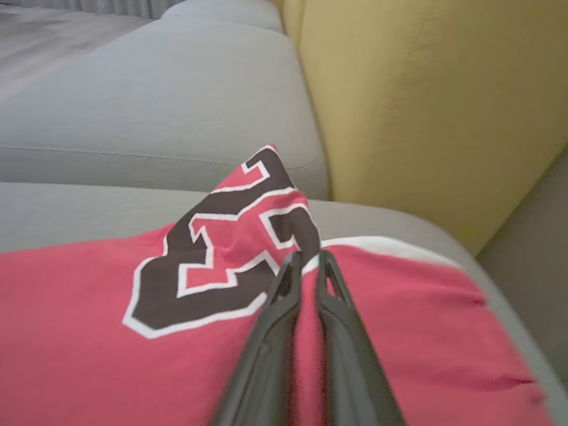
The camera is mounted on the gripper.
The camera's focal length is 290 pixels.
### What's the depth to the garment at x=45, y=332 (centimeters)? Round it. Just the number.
13

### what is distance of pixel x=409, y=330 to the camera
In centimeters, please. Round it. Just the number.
15

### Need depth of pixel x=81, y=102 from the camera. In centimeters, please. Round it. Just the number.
47

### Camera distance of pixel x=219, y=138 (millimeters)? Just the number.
445

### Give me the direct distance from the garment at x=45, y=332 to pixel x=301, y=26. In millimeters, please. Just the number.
1434

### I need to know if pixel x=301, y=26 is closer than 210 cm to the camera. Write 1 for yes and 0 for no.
1

